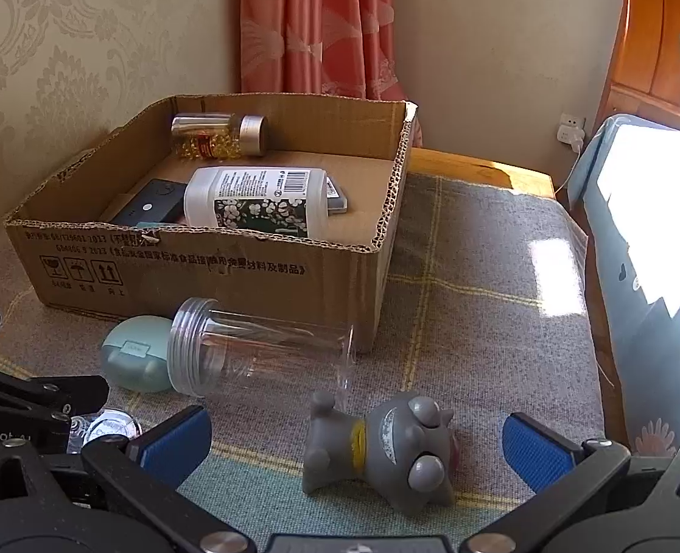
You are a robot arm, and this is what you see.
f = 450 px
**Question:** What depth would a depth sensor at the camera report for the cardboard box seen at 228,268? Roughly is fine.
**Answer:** 23 cm

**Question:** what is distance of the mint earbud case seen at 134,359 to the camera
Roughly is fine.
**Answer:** 23 cm

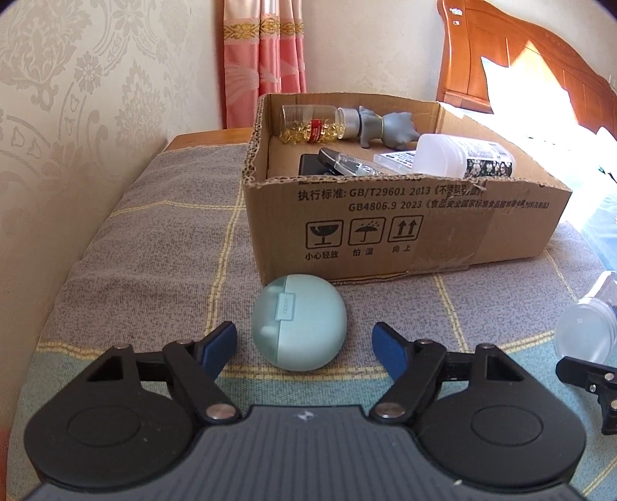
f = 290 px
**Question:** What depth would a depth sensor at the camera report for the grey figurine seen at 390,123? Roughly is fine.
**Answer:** 30 cm

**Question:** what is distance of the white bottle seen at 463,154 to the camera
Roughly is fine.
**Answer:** 17 cm

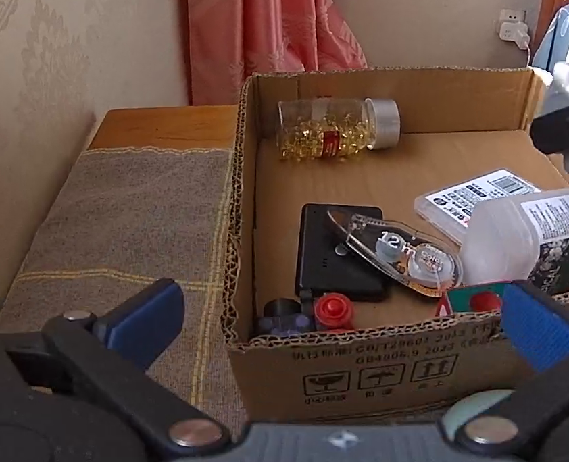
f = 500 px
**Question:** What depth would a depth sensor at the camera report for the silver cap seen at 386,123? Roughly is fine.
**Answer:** 36 cm

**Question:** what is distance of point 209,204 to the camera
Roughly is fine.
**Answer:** 36 cm

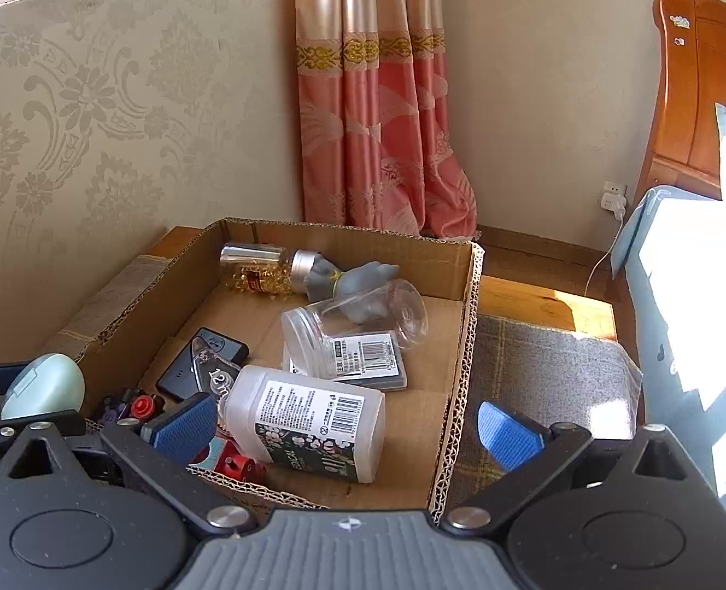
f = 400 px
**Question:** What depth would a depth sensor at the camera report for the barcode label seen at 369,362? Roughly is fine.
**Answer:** 29 cm

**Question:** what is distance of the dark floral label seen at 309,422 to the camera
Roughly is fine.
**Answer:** 20 cm

